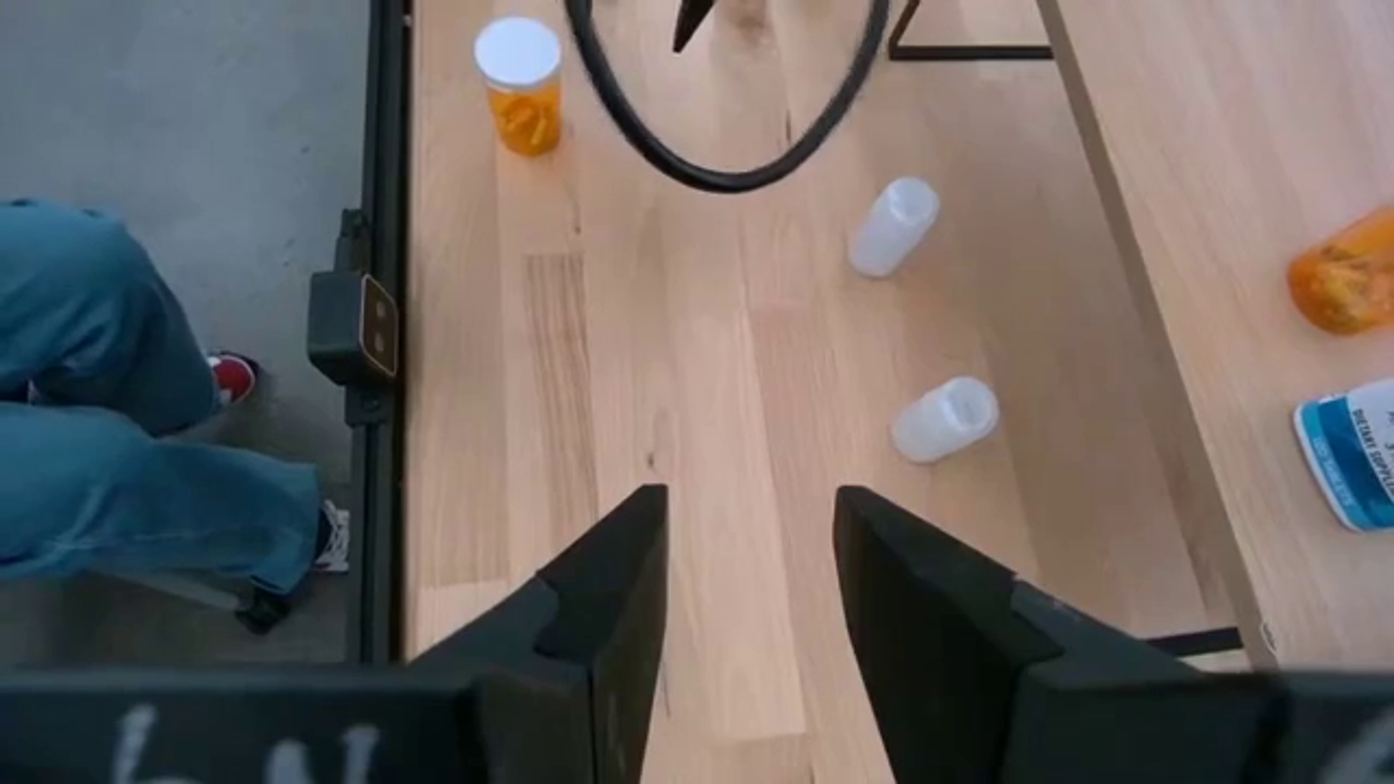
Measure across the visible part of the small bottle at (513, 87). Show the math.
True span ≈ 3.7 cm
Edges: (488, 87), (558, 87)
Apparent span = 558 − 488 = 70 px
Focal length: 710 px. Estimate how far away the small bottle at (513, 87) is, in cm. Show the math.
Distance from the camera = focal length × true span / apparent span = 710 × 3.7 / 70 = 37.5 cm
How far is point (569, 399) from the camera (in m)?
0.39
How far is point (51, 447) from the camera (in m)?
0.59
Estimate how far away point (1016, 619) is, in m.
0.07
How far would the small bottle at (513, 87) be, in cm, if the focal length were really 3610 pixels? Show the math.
Distance from the camera = focal length × true span / apparent span = 3610 × 3.7 / 70 = 190.8 cm
